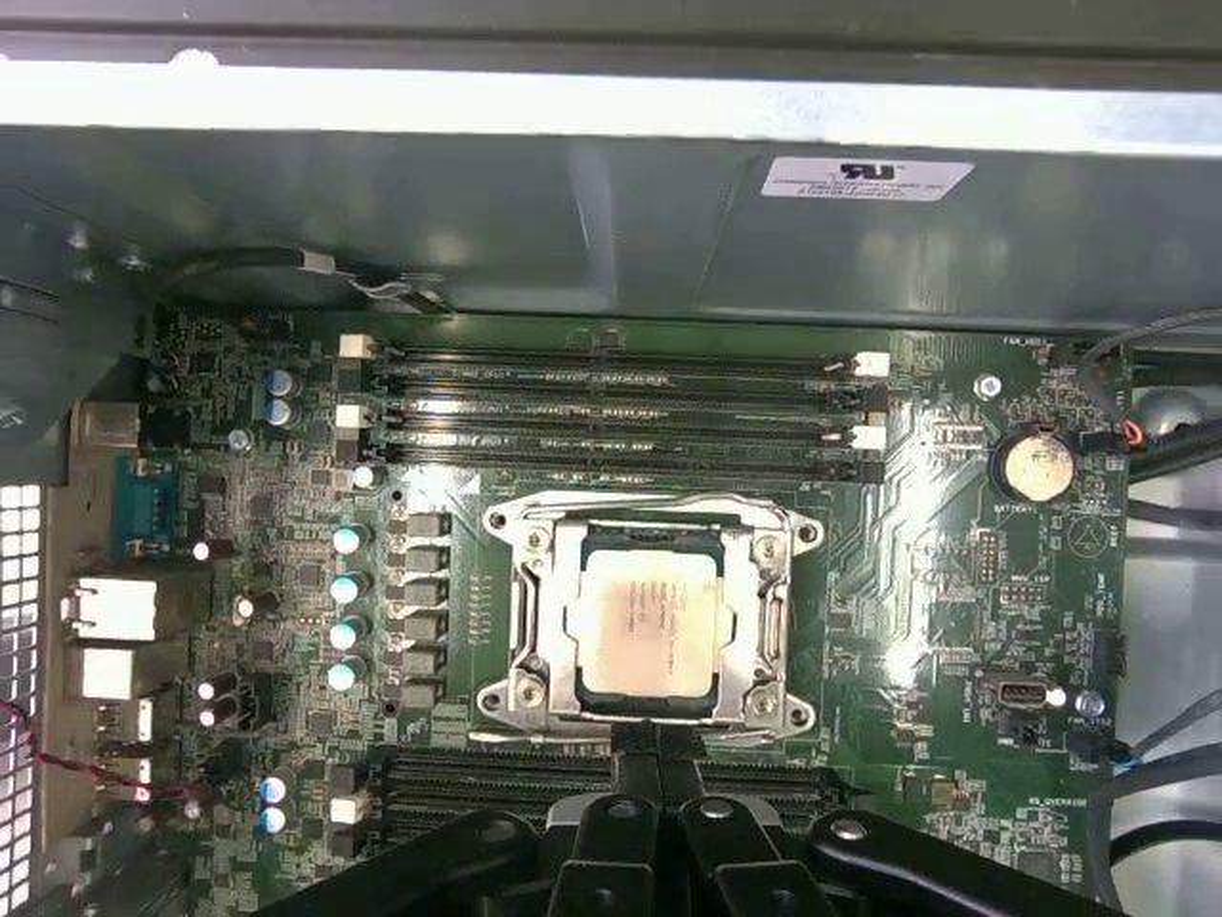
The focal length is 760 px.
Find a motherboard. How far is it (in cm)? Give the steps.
Pixel: (489, 539)
Endpoints: (209, 614), (1117, 614)
Span in the image = 1117 − 209 = 908 px
Real span ≈ 28.4 cm
Depth = focal length × real span / span in the image = 760 × 28.4 / 908 = 23.8 cm
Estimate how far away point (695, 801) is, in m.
0.118
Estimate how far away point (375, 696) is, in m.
0.237
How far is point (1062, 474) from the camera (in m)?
0.223
